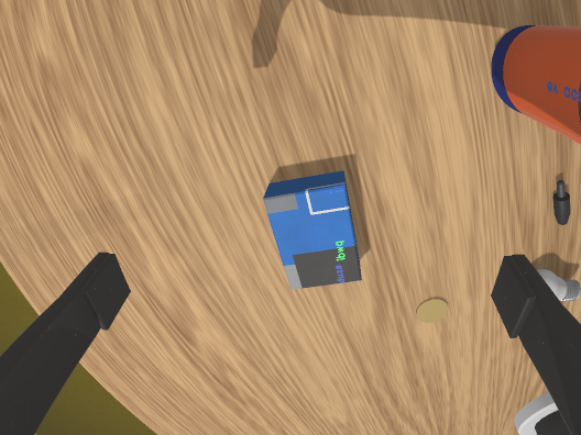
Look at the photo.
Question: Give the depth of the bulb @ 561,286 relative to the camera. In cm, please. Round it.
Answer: 19

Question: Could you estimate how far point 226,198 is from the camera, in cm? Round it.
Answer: 20

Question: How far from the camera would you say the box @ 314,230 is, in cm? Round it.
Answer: 18

